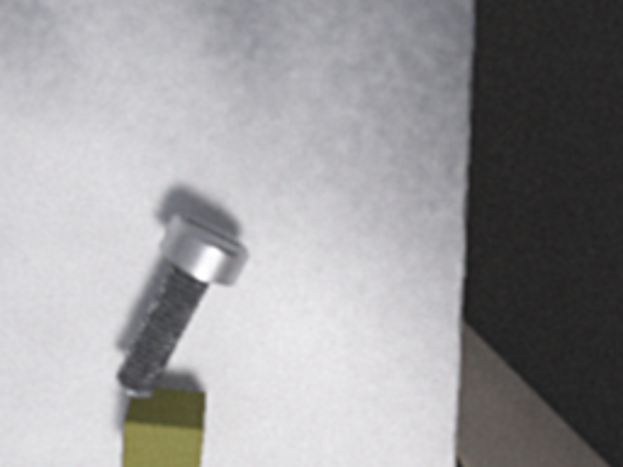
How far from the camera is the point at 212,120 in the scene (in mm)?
222

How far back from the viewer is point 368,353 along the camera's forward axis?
0.823 ft

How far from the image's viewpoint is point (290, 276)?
0.239m

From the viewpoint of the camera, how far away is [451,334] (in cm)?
25.3

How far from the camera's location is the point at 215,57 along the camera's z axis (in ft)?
0.712

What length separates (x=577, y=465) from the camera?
400 mm

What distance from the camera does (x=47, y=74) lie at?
0.688 ft

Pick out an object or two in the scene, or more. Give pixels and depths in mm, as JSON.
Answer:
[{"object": "block", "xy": [164, 443], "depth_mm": 216}, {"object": "bolt", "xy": [178, 295], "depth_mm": 212}]
